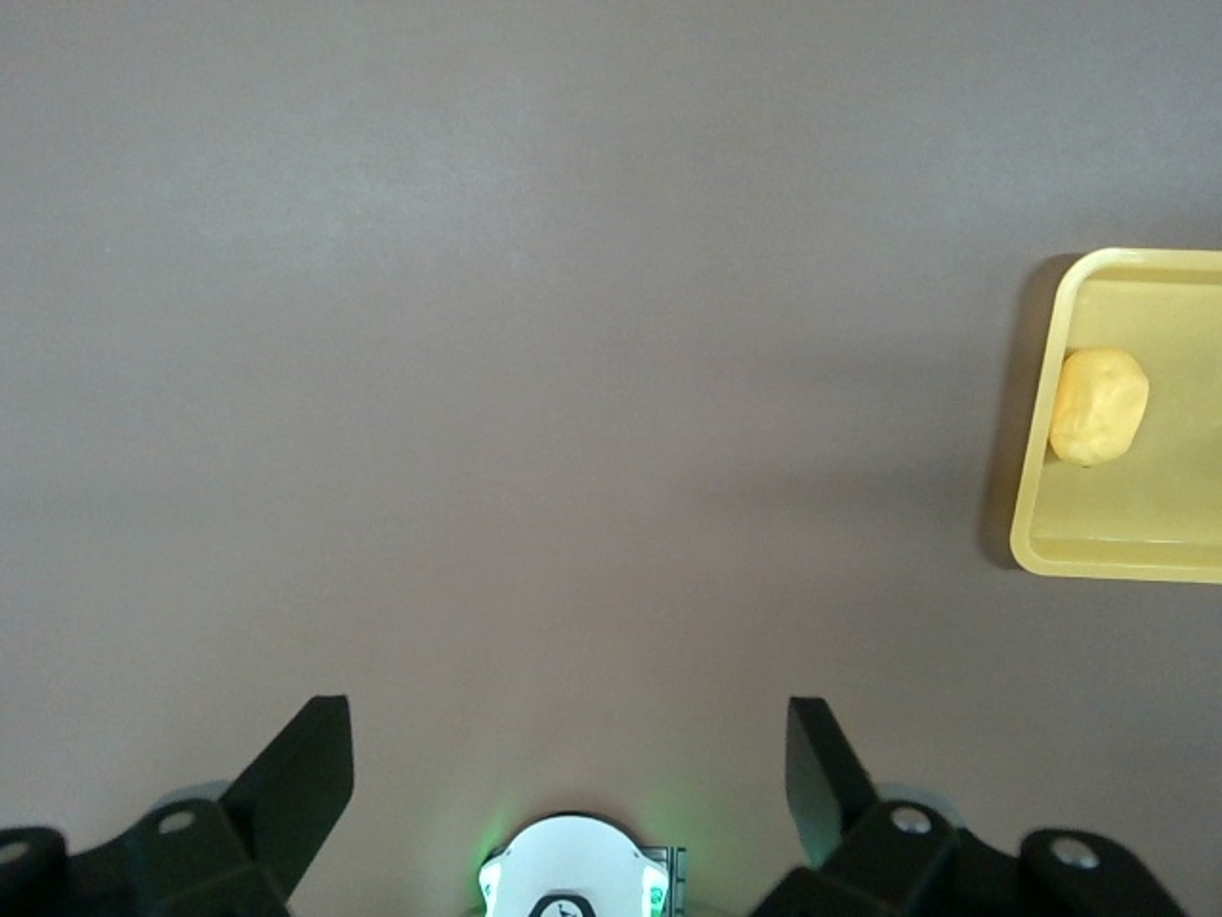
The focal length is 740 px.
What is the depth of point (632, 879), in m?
0.709
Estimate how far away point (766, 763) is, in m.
0.700
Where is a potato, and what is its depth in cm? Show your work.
Location: (1098, 404)
Endpoints: (1084, 467), (1113, 348)
Size in the image = sqrt((1113 - 1084)^2 + (467 - 348)^2) = 122 px
Physical size ≈ 9.3 cm
Distance from the camera = focal length * physical size / size in the image = 740 * 9.3 / 122 = 56.4 cm
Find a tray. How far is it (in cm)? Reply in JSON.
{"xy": [1127, 554], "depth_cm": 62.1}
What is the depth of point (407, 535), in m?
0.660
